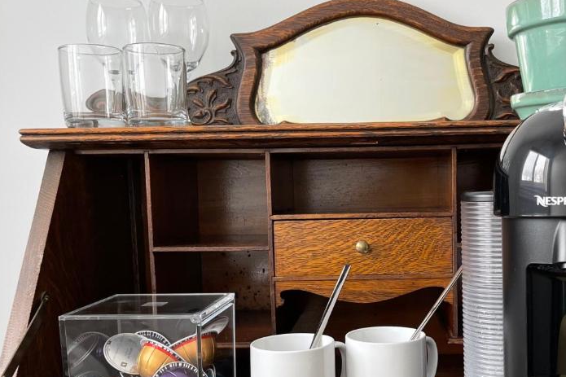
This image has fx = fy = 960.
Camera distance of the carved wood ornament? about 103.4 cm
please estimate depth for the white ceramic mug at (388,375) about 82.8 cm
